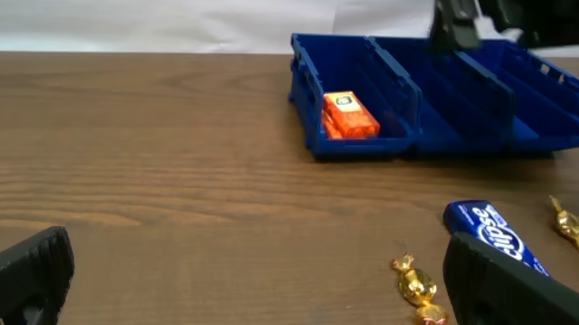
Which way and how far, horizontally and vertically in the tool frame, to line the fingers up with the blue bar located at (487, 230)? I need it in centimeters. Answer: 17.4 to the right and 14.1 down
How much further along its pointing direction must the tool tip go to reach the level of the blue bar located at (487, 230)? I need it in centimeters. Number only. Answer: 16.6
